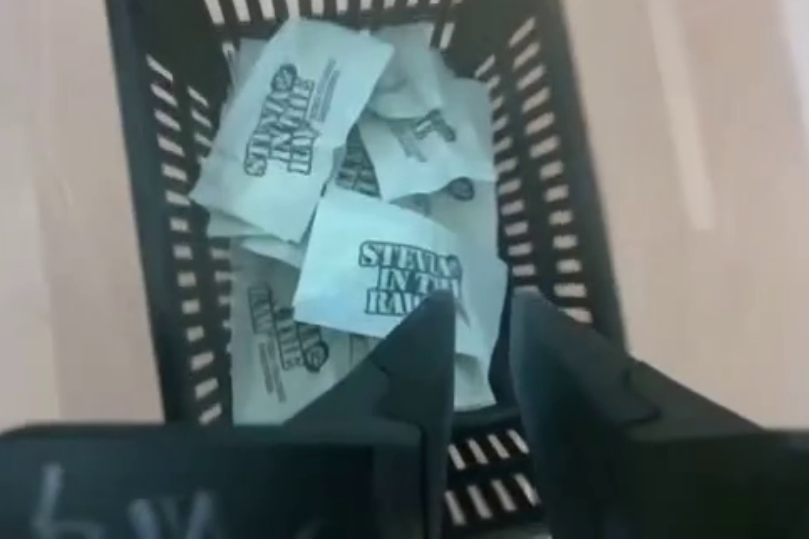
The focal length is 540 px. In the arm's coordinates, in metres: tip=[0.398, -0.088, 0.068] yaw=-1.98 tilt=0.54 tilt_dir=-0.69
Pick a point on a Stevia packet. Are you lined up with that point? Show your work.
Stevia packet: at (381, 285)
Spot straight below the gripper: (450, 327)
Error right in the picture ≈ -0.018 m
Error up in the picture ≈ 0.010 m
Picture right, in the arm's axes = (cos(yaw), sin(yaw)) = (cos(-1.98), sin(-1.98)) = (-0.398, -0.917)
Picture up, in the arm's axes = (-sin(yaw), cos(yaw)) = (0.917, -0.398)
Move = error right × picture right + error up × picture up = -0.018 × (-0.398, -0.917) + 0.010 × (0.917, -0.398) = (0.016, 0.013) m
New position = tip + move = (0.398, -0.088) + (0.016, 0.013) = (0.414, -0.075) m
Distance to move = √(0.016² + 0.013²) = 0.021 m
Lined up (within 0.02 m)? 0.021 ≥ 0.02, so no
